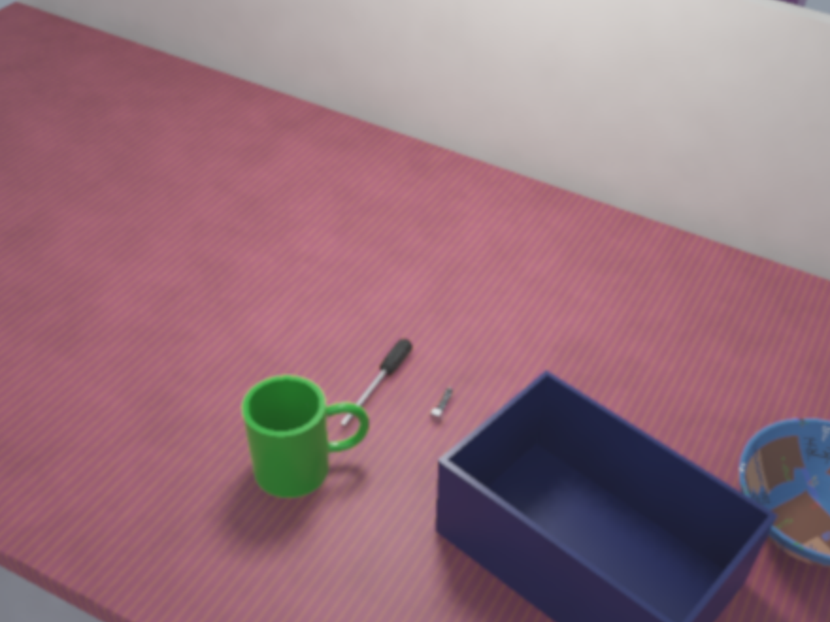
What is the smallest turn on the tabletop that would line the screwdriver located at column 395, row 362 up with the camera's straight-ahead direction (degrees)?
roughly 27°
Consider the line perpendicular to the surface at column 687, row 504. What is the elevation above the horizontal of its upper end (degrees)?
roughly 0°
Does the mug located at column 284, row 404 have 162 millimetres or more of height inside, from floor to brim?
no
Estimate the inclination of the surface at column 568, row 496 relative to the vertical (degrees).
roughly 90°
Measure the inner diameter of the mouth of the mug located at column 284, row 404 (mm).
roughly 61 millimetres
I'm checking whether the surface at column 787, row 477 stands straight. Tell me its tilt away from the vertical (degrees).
roughly 44°
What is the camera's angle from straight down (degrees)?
roughly 48°
